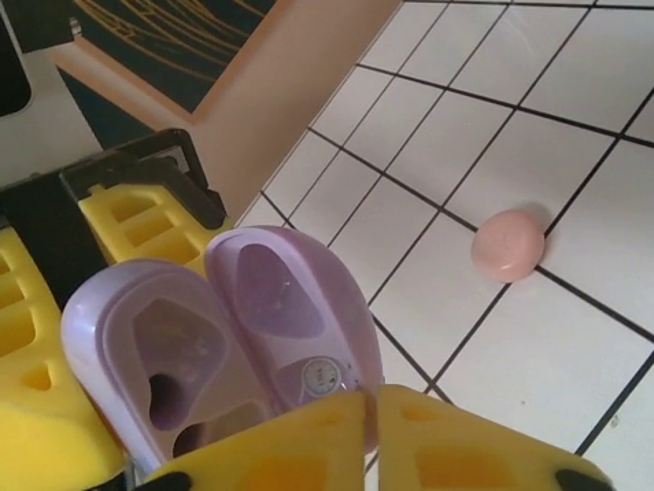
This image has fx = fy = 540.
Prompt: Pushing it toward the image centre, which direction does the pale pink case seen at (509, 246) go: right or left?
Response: Left

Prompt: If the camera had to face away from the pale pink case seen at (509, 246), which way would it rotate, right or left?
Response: Left

